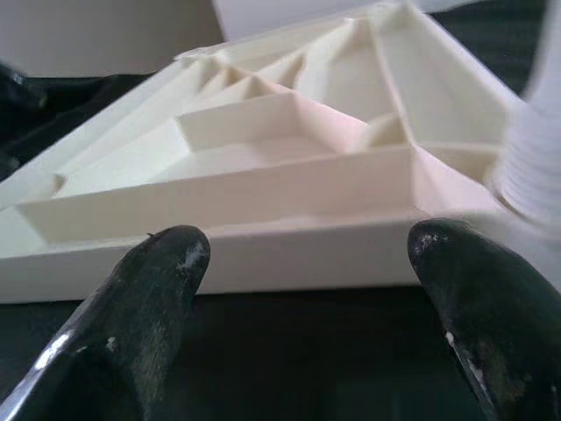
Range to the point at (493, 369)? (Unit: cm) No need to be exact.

6 centimeters.

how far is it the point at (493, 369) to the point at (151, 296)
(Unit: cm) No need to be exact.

7 centimeters.

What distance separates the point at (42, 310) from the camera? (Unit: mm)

170 millimeters.

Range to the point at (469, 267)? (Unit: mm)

74 millimeters.

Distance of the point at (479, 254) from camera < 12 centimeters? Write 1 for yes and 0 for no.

1

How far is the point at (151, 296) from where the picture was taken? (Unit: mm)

69 millimeters.

